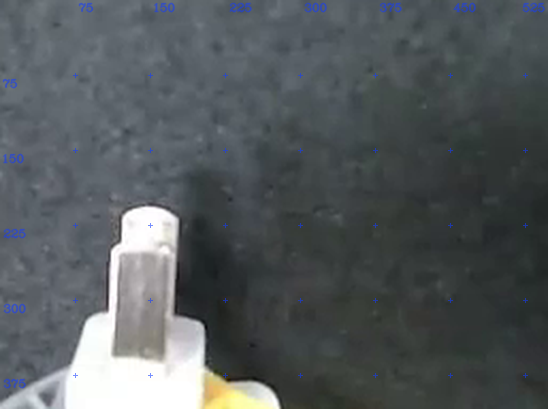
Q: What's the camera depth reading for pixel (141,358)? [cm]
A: 11.0 centimeters.
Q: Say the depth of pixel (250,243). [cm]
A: 12.3 centimeters.
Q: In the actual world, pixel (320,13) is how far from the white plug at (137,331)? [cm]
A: 4.0 centimeters.
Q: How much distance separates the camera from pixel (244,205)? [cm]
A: 12.0 centimeters.
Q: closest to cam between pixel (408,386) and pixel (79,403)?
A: Pixel (79,403).
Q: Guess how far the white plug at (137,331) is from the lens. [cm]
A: 10.9 centimeters.
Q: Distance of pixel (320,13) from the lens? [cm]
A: 10.8 centimeters.
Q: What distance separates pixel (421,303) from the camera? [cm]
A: 12.5 centimeters.
